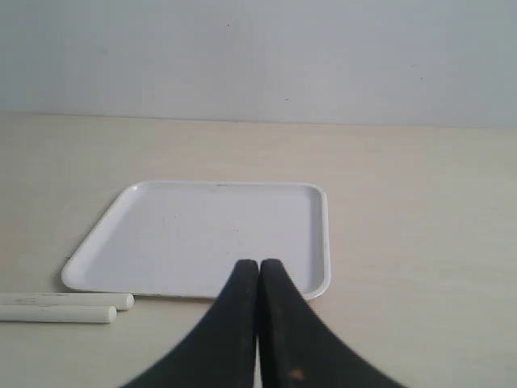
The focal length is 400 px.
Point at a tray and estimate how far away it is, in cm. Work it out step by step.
Location: (170, 238)
Opposite edges: (85, 238), (328, 241)
Size in the image = √((328 - 85)² + (241 - 238)²) = 243 px
Physical size ≈ 26.3 cm
Depth = focal length · physical size / size in the image = 400 · 26.3 / 243 = 43.3 cm
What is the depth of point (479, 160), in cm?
55.2
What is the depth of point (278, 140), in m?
0.65
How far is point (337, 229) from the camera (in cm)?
44.0
